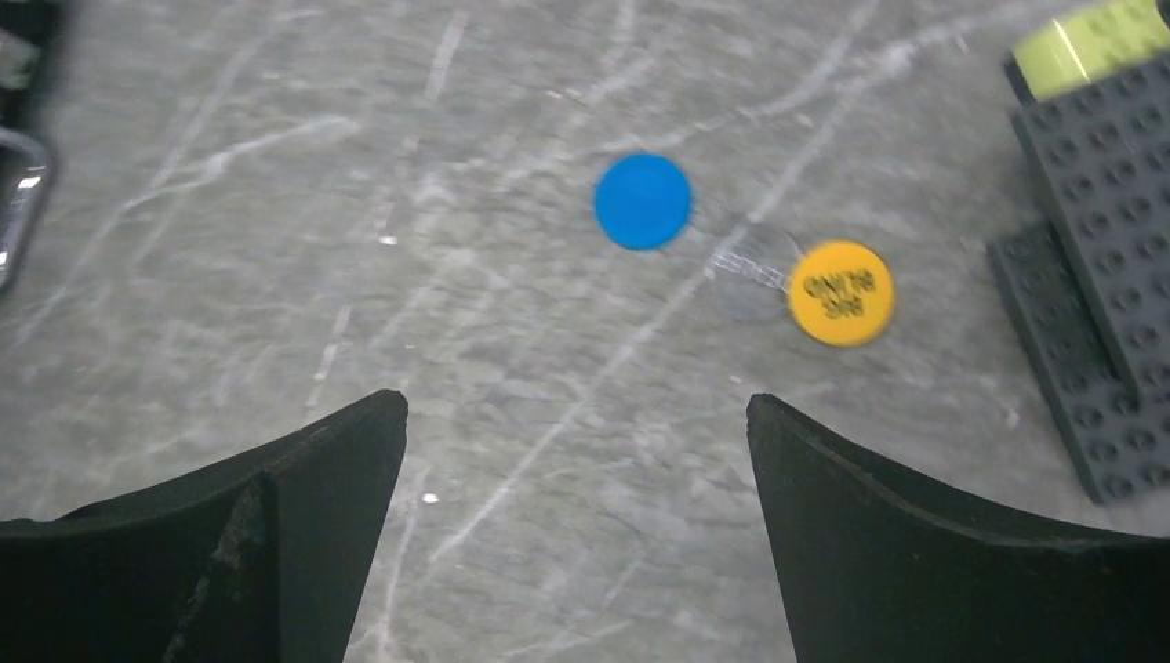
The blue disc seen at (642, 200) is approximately 2.0 in in width.
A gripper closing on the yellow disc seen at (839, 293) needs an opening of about 2.0 in.
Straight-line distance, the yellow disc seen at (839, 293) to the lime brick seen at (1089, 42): 5.9 in.
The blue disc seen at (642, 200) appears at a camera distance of 12.2 in.
